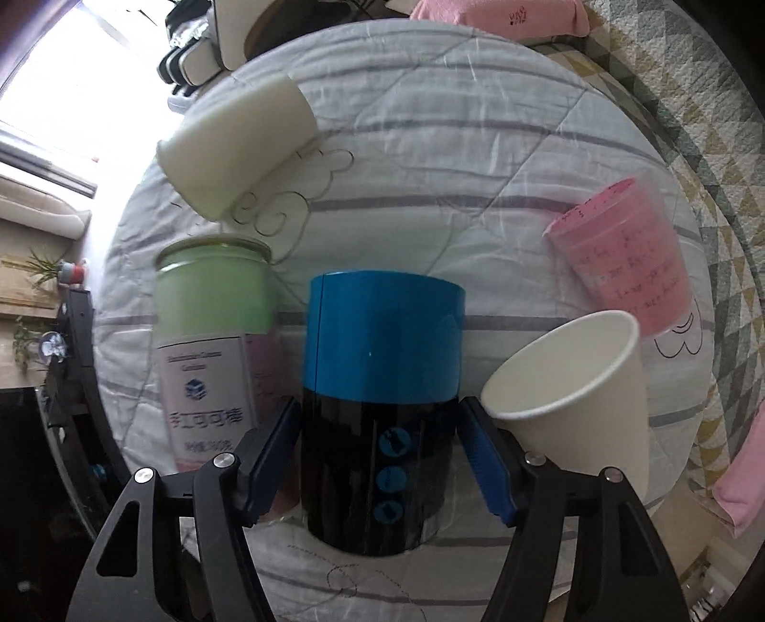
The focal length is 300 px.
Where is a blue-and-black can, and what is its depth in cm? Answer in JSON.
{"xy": [382, 407], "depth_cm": 9.1}
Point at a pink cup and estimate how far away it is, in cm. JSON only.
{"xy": [621, 258], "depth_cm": 9.0}
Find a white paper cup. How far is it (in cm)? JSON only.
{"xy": [579, 397], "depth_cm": 7.2}
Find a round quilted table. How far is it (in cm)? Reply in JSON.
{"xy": [430, 143], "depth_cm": 15.2}
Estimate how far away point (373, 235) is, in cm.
15.5
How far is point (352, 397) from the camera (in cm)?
9.2
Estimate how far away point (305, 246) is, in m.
0.161
